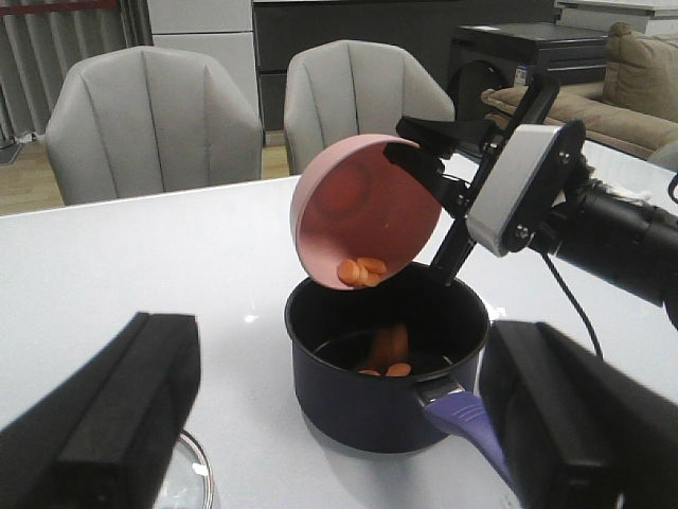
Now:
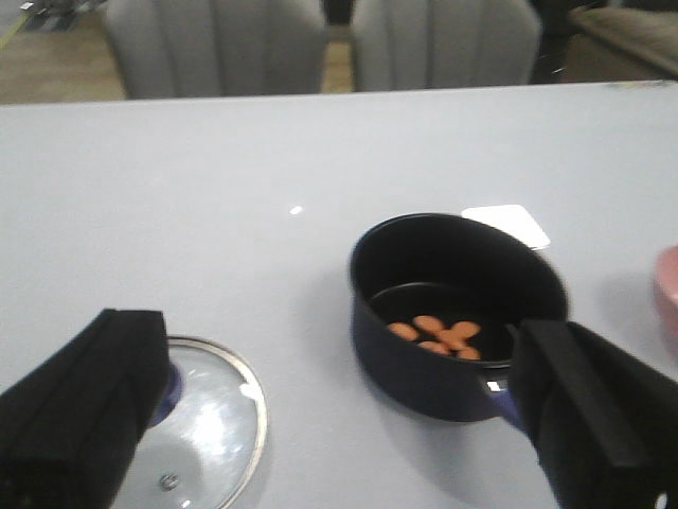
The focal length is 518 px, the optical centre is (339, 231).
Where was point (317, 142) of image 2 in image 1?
[254, 221]
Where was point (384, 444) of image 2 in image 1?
[333, 489]
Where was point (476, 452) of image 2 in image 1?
[425, 482]
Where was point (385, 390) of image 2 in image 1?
[330, 435]
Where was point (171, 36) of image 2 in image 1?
[111, 148]
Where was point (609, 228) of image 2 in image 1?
[531, 264]
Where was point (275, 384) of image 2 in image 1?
[221, 447]
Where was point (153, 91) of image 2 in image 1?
[95, 201]
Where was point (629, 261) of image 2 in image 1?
[551, 289]
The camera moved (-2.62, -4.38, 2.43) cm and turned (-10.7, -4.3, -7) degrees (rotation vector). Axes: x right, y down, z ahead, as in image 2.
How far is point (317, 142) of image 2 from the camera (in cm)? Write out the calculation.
In image 1: (254, 221)
Lens distortion: small
With the camera's turn undone = (254, 221) rotated by (10.7, 4.3, 7) degrees = (300, 115)
Parallax in y = 115 - 142 = -27 px
Pixels from centre = 115 - 231 = -116 px
Depth = (focal length * move down - pixels from centre * move ahead) / parallax = (518 * (-4.38) - (-116) * 2.43) / (-27) = (-2268.84 - (-281.88)) / (-27) = -1986.96 / (-27) = 73.6 cm
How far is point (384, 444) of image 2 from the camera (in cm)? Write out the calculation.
In image 1: (333, 489)
Lens distortion: small
With the camera's turn undone = (333, 489) rotated by (10.7, 4.3, 7) degrees = (347, 377)
Parallax in y = 377 - 444 = -67 px
Pixels from centre = 377 - 231 = 146 px
Depth = (focal length * move down - pixels from centre * move ahead) / parallax = (518 * (-4.38) - 146 * 2.43) / (-67) = (-2268.84 - 354.78) / (-67) = -2623.62 / (-67) = 39.2 cm
